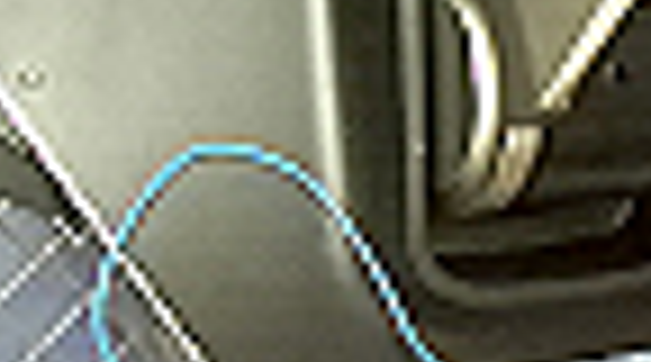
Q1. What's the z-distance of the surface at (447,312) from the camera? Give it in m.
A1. Around 0.428 m.

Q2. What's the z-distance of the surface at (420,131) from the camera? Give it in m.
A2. Around 0.391 m.

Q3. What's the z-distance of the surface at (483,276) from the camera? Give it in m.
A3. Around 0.426 m.

